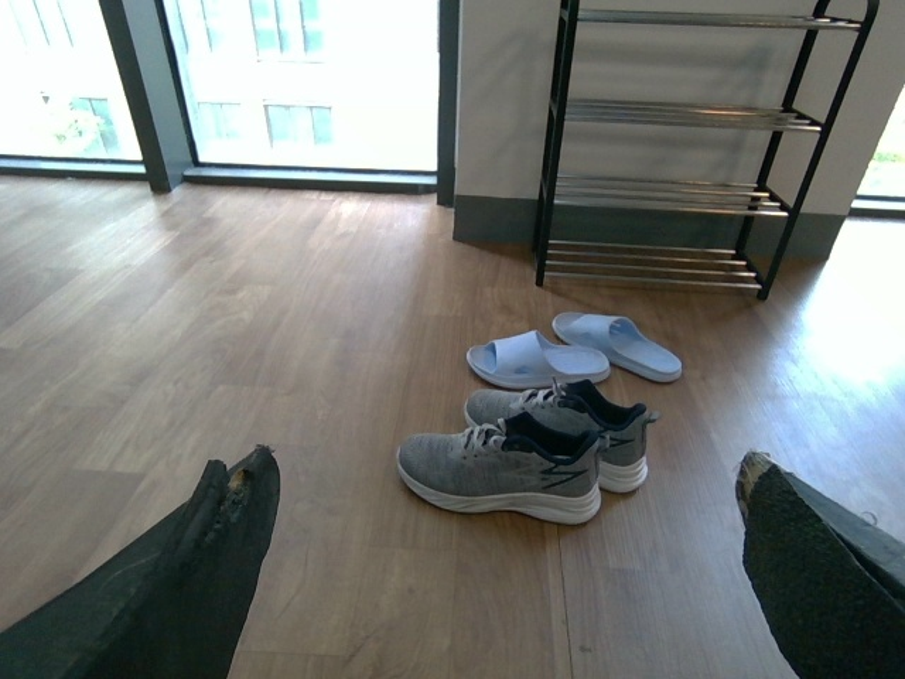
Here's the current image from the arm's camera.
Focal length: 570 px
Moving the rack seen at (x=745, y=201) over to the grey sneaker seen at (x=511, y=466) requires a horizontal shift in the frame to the left.
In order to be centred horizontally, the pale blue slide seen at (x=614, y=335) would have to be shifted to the left.
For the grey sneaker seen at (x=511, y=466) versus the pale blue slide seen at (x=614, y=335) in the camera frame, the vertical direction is down.
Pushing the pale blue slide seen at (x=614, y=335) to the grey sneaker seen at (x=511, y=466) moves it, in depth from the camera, closer
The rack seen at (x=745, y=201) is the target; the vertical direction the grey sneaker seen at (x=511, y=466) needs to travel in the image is up.
